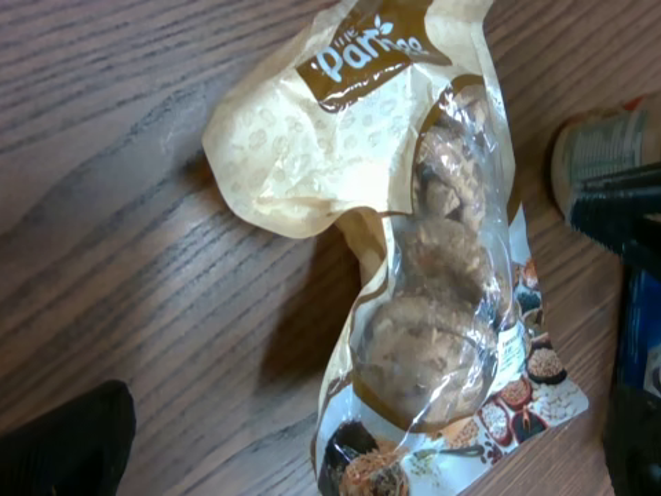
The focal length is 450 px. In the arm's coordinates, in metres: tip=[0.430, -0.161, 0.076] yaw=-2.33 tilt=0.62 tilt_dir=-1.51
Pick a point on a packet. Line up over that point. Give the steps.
Packet: pixel (355, 138)
Spot straight below the gripper: (263, 332)
Gap right in the picture: about 0.025 m
Gap up in the picture: about 0.071 m
Picture right, in the arm's axes = (cos(yaw), sin(yaw)) = (cos(-2.33), sin(-2.33)) = (-0.688, -0.725)
Picture up, in the arm's axes = (-sin(yaw), cos(yaw)) = (0.725, -0.688)
Move = gap right * picture right + gap up * picture up = 0.025 * (-0.688, -0.725) + 0.071 * (0.725, -0.688) = (0.034, -0.067) m
New position = tip + move = (0.430, -0.161) + (0.034, -0.067) = (0.464, -0.228) m
Distance to move = sqrt(0.034^2 + (-0.067)^2) = 0.075 m
Lined up already (within 0.02 m)? 0.075 >= 0.02, so no
